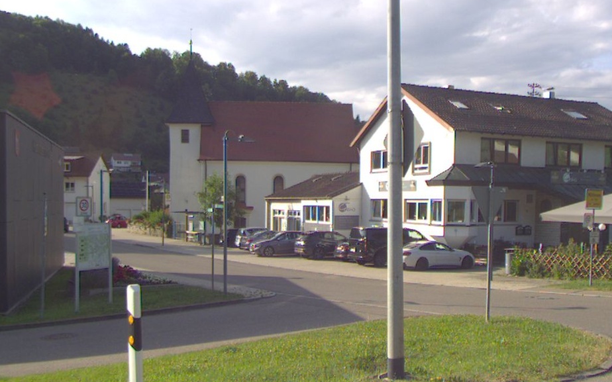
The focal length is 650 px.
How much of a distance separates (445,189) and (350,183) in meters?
10.8

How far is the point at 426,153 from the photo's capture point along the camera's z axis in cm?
3753

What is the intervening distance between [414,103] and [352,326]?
2809cm

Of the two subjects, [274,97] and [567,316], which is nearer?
[567,316]

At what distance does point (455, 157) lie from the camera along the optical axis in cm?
3578

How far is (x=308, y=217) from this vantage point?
46.6 metres

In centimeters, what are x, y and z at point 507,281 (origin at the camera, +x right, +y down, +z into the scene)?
(727, 316, 2363)

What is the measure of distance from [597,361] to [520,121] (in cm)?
3227

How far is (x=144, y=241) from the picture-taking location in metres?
50.3

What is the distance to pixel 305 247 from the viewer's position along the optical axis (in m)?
38.7

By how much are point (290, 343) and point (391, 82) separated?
553 cm

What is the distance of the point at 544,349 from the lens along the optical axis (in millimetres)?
8353

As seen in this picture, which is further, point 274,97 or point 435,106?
point 274,97

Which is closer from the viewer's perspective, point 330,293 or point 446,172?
point 330,293

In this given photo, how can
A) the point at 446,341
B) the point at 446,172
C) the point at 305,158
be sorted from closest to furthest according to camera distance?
the point at 446,341
the point at 446,172
the point at 305,158

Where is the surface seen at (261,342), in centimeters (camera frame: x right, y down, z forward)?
(-77, 255, 1124)

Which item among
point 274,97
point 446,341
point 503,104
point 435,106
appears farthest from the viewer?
point 274,97

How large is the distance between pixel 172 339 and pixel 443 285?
11359mm

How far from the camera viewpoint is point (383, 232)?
6.90 meters

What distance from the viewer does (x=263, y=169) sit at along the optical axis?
221 feet

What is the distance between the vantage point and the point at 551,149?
38833mm

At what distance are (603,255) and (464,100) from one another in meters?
16.2

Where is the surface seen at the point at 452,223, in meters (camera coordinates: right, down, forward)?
(7.73, 1.66, 34.44)
